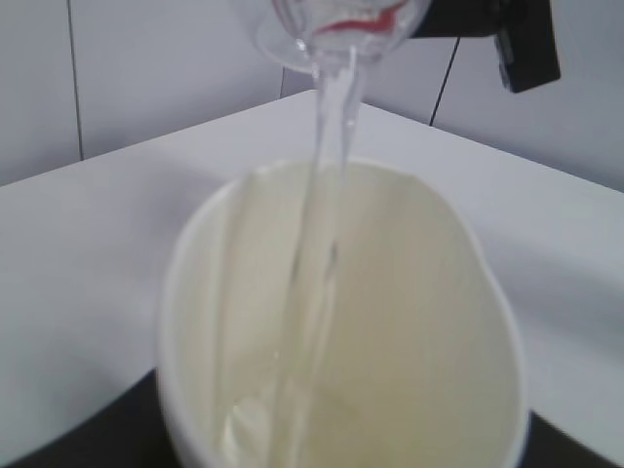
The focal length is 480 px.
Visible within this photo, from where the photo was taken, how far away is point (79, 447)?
0.068m

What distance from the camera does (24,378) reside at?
0.217 metres

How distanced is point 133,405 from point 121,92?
401mm

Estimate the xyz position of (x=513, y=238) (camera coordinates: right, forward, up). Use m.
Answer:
(0.174, 0.418, -0.018)

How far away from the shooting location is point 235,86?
0.577 meters

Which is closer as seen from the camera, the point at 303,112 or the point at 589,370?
the point at 589,370

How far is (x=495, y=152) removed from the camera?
1.989 feet

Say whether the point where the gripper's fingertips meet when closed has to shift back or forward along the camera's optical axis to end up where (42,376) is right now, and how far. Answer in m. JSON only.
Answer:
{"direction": "forward", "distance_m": 0.099}

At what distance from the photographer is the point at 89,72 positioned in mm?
391

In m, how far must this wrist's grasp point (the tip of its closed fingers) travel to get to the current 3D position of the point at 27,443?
0.148

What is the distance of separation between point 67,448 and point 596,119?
0.623 meters

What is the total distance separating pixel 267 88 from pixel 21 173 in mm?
347

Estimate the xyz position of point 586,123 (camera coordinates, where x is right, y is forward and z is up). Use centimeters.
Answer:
(31.8, 56.1, 11.0)

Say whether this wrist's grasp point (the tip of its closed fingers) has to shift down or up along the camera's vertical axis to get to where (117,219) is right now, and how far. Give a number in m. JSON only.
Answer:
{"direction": "up", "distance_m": 0.030}

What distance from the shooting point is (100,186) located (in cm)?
36.6

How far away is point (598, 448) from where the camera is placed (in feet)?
0.795

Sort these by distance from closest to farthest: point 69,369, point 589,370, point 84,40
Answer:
point 69,369
point 589,370
point 84,40

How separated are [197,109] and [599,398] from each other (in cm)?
44.6

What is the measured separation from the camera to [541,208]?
1.588 ft

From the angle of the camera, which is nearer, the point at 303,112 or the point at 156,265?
the point at 156,265

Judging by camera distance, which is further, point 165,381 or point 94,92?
point 94,92

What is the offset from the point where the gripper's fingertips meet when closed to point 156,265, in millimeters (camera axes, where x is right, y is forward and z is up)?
(-99, 179, 2)

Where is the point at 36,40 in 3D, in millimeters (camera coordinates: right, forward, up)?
(-195, 342, 125)

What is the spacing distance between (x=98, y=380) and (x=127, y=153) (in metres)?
0.243

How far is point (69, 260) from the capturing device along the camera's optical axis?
29.0 cm

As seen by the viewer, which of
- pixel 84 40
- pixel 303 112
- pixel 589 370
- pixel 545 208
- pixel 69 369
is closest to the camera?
pixel 69 369

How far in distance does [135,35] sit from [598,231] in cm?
46.1
